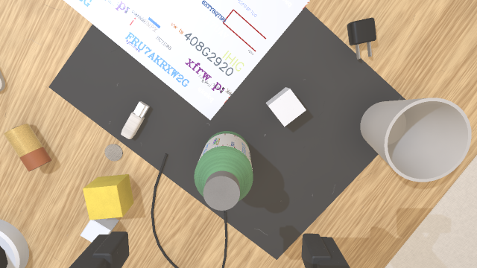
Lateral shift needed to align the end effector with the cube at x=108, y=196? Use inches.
left by 5 in
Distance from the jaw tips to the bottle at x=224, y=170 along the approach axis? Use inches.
about 5 in
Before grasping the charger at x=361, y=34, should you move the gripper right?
yes
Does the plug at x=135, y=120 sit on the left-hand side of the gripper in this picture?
yes
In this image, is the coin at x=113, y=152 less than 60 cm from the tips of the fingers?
yes
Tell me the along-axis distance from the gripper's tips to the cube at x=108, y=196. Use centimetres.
about 19 cm
